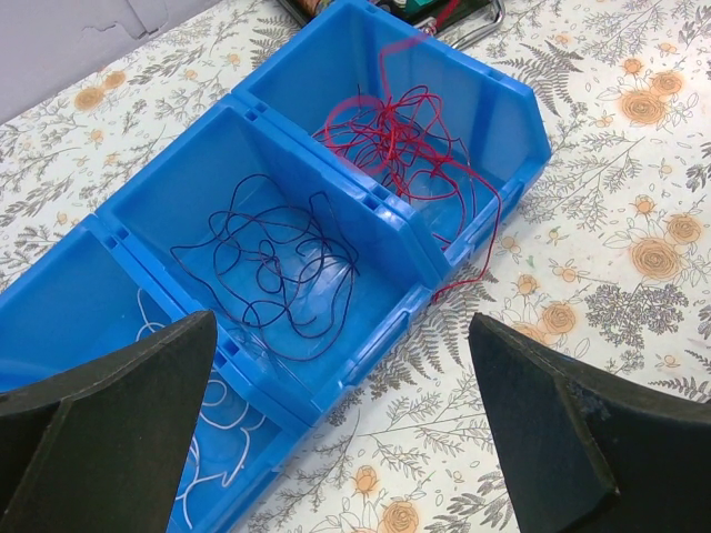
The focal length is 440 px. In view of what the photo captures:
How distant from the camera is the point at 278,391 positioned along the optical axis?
293 millimetres

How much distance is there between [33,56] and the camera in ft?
1.749

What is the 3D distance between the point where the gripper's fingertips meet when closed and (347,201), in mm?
197

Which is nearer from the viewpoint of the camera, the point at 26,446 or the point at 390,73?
the point at 26,446

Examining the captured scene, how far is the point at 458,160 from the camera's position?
1.468ft

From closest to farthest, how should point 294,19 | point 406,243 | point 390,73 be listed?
point 406,243 < point 390,73 < point 294,19

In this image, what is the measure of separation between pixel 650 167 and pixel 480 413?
294 mm

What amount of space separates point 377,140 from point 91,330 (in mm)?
342

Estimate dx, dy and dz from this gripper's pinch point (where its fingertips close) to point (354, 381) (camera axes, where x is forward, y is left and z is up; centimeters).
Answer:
(19.4, -0.8, -6.9)

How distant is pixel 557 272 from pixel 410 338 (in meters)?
0.147

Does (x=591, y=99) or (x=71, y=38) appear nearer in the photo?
(x=591, y=99)

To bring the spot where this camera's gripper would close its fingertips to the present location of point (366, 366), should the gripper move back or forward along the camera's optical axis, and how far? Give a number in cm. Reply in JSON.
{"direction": "forward", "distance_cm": 19.7}

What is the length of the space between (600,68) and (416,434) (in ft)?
1.426

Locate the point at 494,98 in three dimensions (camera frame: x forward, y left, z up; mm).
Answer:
(358, -122, 142)

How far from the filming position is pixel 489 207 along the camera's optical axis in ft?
1.212

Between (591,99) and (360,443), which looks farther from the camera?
(591,99)

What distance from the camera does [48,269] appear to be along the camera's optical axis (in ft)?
1.104

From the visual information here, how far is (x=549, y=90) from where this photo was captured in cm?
47.0

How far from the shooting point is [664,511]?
0.063 m

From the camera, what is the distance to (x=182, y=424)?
0.395ft

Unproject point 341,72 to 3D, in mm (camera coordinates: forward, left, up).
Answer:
(455, 5, 208)

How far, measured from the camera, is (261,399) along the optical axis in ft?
0.941

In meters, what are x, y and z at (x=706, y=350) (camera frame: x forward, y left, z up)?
(0.355, -0.296, -0.066)

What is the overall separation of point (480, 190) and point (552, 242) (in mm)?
85

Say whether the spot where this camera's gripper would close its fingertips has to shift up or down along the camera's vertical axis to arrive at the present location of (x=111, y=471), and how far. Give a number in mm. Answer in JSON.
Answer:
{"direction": "down", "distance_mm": 21}

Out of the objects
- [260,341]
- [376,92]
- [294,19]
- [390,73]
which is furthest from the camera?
[294,19]

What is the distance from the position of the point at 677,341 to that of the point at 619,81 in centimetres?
28.2
